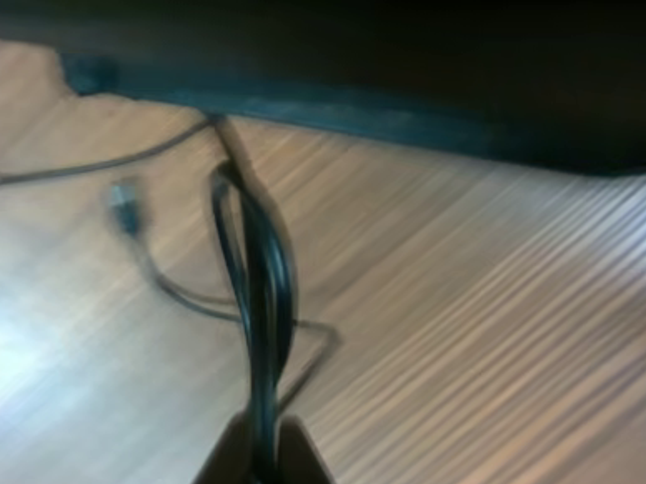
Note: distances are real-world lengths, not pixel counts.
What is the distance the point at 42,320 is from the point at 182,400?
9.4 cm

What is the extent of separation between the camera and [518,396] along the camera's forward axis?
348mm

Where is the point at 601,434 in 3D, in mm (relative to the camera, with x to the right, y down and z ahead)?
(177, 123, 359)

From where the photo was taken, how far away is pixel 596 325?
352 millimetres

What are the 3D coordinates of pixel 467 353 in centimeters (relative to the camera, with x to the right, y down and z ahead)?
(8.7, 6.8, 33.9)

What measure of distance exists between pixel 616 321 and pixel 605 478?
0.10 metres

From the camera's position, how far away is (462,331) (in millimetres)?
338

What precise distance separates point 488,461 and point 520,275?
0.12m

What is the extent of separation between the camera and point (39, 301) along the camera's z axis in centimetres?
29.6

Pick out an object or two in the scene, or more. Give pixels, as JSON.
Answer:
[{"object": "thin dark cable", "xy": [267, 286]}]

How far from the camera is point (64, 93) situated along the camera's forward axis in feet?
0.95

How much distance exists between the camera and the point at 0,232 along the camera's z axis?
289 mm

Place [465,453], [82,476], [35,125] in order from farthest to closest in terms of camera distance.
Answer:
[465,453], [82,476], [35,125]

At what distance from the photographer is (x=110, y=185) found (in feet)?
0.97

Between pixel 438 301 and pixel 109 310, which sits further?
pixel 438 301

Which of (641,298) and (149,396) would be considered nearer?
(149,396)

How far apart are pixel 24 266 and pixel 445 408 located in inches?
10.46

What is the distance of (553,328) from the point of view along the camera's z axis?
34.7cm
